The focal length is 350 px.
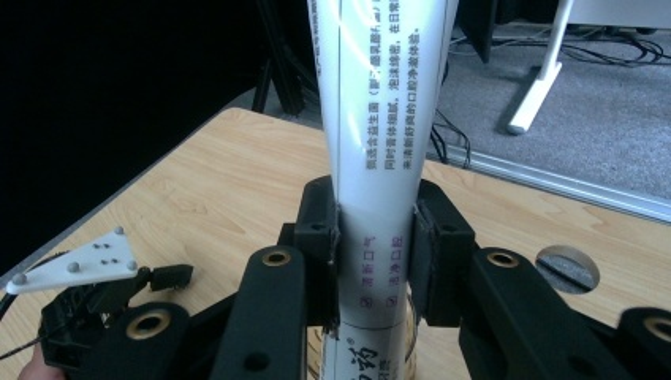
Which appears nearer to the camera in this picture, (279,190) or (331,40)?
(331,40)

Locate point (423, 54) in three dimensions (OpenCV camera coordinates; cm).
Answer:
(1.9, -2.8, 7.2)

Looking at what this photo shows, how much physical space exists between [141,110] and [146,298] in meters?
0.971

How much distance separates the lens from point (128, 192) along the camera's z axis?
20.02 inches

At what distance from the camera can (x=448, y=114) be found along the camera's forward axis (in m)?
1.430

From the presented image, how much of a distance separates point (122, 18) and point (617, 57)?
190.1 centimetres

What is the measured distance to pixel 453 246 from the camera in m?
0.075

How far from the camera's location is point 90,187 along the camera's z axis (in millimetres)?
1067

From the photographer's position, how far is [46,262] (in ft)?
0.768

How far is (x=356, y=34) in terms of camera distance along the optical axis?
0.071 meters

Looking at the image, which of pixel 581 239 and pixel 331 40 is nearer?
pixel 331 40

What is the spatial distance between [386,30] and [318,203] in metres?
0.043

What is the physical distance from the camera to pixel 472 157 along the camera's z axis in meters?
1.240

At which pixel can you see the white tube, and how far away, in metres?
(377, 143), 0.079 metres

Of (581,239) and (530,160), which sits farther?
(530,160)

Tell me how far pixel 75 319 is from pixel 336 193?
0.267 m

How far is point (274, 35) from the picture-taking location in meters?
1.380

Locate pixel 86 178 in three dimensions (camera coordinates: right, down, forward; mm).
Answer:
(-764, -35, 1049)
